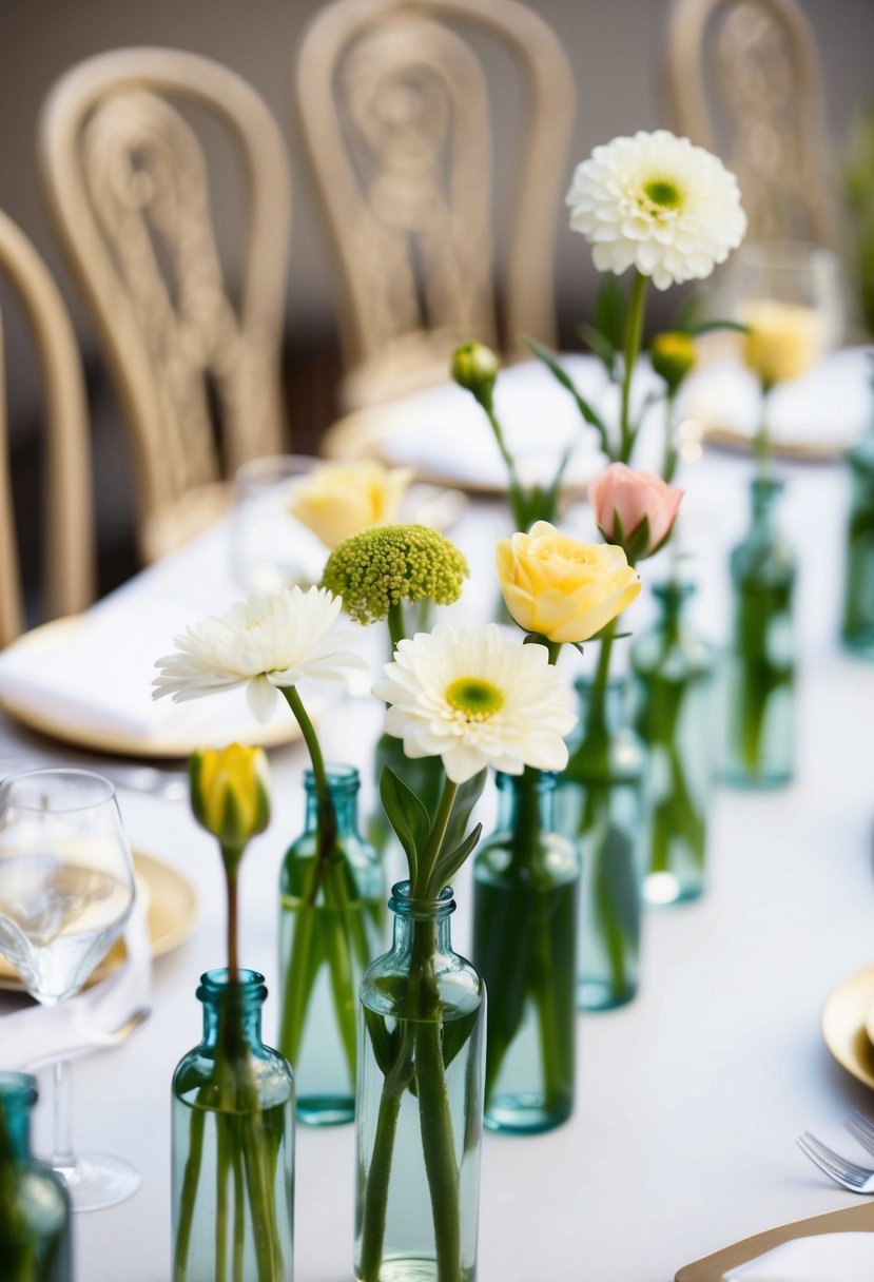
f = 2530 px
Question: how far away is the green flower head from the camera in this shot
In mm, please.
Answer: Around 960 mm.

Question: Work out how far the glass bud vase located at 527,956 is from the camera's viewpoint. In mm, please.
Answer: Around 1084 mm.

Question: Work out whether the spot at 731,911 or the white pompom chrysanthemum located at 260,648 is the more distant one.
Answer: The spot at 731,911.

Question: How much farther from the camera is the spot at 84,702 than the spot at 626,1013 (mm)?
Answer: Around 212 mm.

